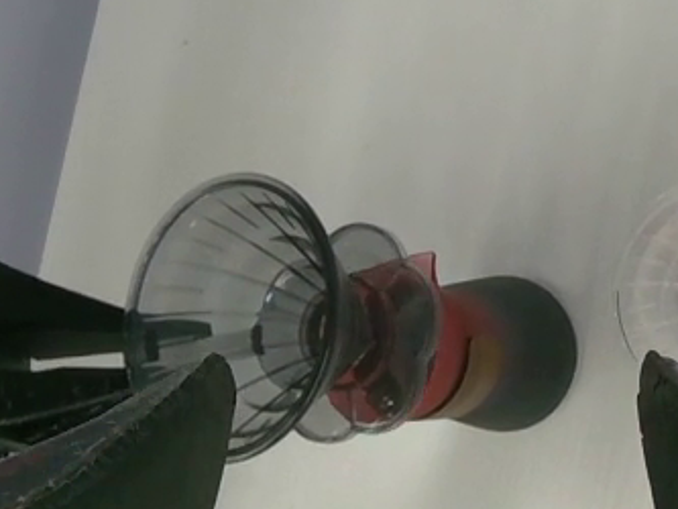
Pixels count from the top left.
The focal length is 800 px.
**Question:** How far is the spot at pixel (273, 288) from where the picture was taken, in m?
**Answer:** 0.345

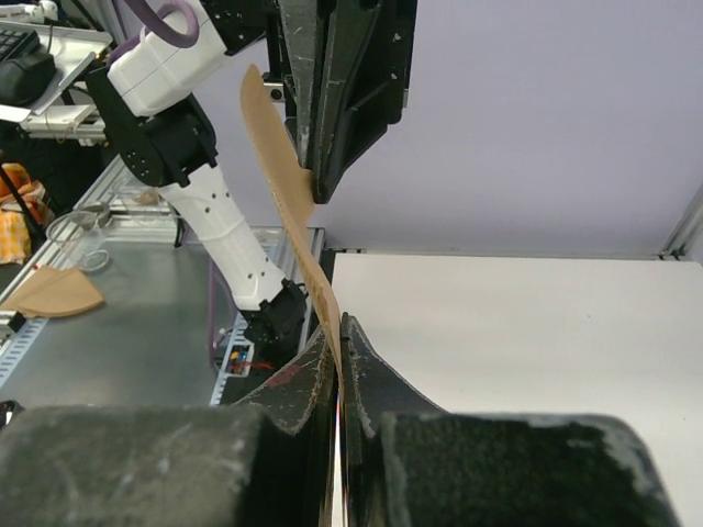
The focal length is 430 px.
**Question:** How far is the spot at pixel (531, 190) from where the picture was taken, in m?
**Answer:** 0.822

